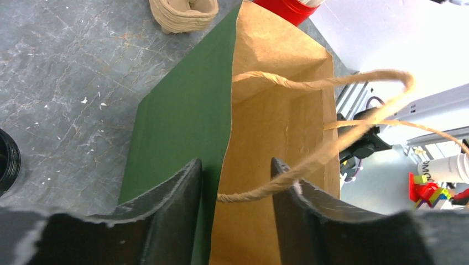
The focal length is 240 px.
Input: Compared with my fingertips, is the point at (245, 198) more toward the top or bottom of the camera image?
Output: Bottom
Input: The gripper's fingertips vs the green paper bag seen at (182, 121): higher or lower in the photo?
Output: Lower
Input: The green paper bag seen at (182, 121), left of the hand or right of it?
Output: Left
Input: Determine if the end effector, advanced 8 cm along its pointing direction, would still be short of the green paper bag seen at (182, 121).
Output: No
